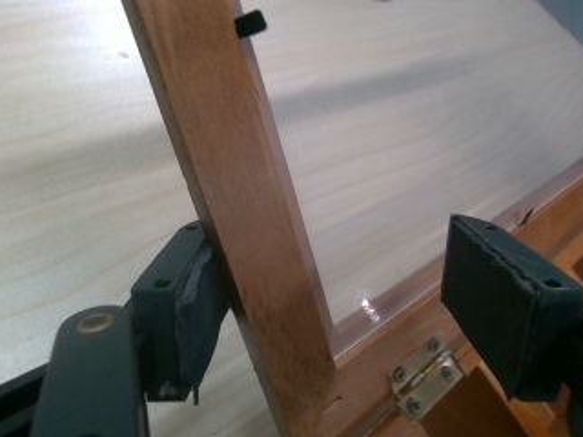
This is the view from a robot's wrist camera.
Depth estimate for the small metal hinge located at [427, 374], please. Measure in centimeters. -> About 9.7 cm from the camera.
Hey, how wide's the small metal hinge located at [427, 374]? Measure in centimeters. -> About 1.1 cm across.
